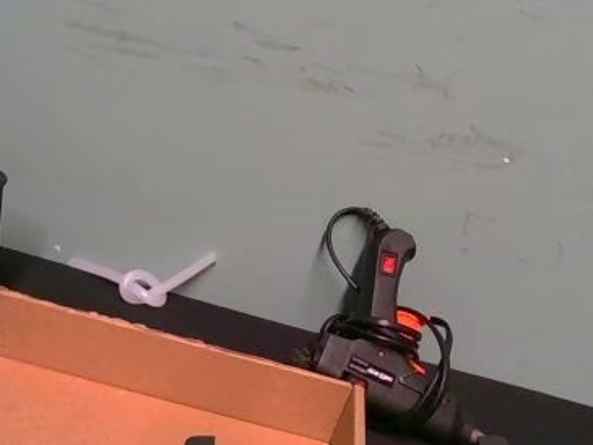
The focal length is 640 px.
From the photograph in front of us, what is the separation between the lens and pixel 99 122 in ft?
1.314

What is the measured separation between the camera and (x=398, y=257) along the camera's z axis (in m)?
0.374

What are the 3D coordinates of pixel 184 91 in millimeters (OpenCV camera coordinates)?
(-66, -77, 386)

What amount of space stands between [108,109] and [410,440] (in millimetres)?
265

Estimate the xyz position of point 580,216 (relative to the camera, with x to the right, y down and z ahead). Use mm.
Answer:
(174, -3, 383)

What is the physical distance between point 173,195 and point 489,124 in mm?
198

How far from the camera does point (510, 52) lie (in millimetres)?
355

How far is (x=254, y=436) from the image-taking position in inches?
12.83

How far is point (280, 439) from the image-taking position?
328 mm

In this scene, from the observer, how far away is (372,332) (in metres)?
0.351

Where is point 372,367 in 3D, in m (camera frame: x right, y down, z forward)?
(0.042, 0.080, 0.346)

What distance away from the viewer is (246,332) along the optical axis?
0.414 m

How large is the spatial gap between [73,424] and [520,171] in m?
0.282

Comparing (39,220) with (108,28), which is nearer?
(108,28)

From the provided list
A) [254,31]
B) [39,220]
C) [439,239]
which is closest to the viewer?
[254,31]

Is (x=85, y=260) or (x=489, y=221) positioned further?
(x=85, y=260)

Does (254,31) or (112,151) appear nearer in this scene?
(254,31)

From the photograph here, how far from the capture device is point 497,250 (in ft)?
1.304

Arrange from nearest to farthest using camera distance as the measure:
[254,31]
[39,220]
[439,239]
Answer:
[254,31], [439,239], [39,220]

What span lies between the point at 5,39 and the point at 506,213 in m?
0.317

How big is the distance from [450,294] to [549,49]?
0.159m

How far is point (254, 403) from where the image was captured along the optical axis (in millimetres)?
330

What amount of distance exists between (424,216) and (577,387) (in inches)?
6.63
